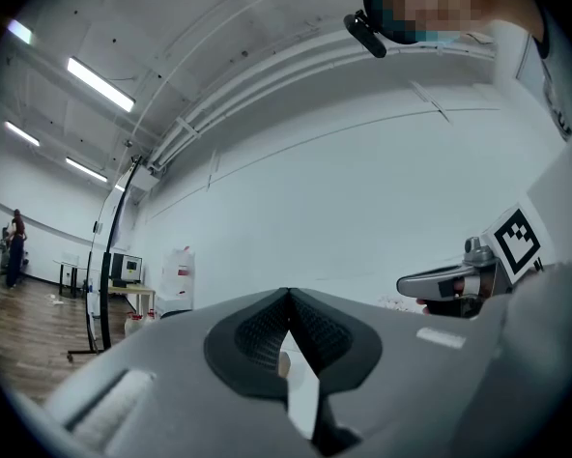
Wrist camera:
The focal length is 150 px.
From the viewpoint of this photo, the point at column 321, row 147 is 1.038 m away.
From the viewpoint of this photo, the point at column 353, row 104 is 1.036 m away.
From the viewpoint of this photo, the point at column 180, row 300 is 1.109 m away.
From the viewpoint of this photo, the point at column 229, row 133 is 1.793 m away.
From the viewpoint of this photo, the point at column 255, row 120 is 1.611 m away.
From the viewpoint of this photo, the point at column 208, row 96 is 1.076 m away.
